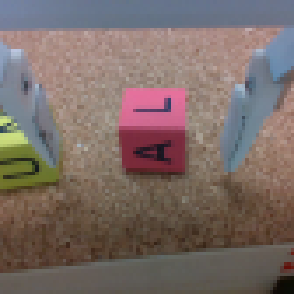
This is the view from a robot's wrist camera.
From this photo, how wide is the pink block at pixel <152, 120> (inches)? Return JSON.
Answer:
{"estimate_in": 1.3}
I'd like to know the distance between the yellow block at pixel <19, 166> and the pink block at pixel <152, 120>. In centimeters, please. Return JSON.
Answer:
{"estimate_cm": 7.6}
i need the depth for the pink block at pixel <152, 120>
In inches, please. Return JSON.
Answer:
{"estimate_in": 7.6}
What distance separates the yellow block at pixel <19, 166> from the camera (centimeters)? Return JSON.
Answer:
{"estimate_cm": 19.9}
